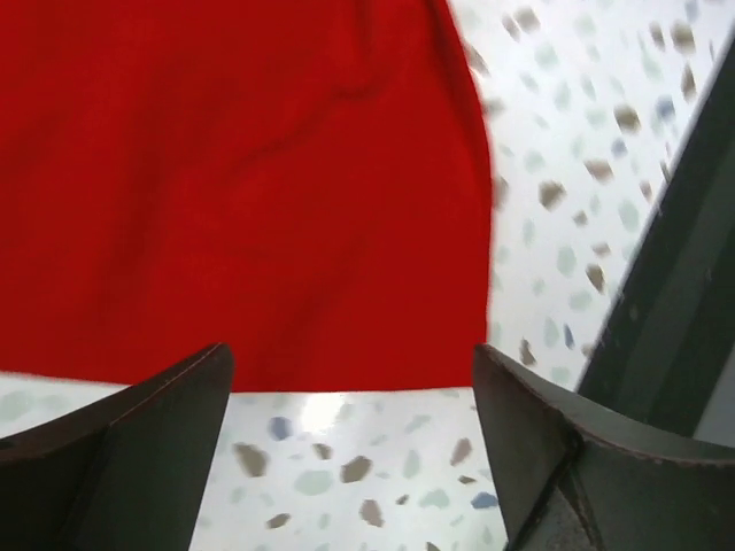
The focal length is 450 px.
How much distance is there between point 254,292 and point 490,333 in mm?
156

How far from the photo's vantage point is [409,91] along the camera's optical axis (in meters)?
0.269

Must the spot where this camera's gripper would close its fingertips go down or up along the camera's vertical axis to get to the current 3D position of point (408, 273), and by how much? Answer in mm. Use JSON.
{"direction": "up", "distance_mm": 28}

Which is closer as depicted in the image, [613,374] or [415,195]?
[415,195]

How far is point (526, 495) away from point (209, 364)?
0.292 ft

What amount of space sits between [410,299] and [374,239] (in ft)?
0.146

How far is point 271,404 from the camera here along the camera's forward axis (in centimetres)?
27.4

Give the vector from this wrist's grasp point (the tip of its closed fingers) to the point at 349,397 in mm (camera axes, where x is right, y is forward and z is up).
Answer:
(-8, 136, -51)

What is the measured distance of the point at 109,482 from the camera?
0.079 metres

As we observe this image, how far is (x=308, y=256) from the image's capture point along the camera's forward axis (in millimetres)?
269

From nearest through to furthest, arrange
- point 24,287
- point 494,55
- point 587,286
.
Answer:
point 24,287
point 494,55
point 587,286

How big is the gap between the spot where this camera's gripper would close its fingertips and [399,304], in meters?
0.138

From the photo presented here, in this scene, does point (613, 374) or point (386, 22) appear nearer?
point (386, 22)

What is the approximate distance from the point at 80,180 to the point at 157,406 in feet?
0.645

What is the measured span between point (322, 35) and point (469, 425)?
10.33 inches

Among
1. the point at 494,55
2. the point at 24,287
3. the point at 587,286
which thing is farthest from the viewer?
the point at 587,286

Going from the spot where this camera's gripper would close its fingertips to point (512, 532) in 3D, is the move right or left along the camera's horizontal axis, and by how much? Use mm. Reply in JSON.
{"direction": "right", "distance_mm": 42}

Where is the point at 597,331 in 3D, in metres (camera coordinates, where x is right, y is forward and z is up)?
(0.160, 0.319, -0.037)

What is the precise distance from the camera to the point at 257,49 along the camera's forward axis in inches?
9.78

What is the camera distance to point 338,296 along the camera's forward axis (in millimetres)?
275

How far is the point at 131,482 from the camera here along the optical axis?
0.086 metres

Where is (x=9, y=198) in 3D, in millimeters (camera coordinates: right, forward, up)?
(-191, 231, 42)

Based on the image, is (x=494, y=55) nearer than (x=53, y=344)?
No

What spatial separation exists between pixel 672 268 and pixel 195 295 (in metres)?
0.327

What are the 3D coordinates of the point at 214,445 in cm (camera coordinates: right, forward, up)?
(-4.8, 13.2, -4.9)

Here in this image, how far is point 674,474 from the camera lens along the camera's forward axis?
0.168 ft

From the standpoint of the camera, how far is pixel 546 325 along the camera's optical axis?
309mm
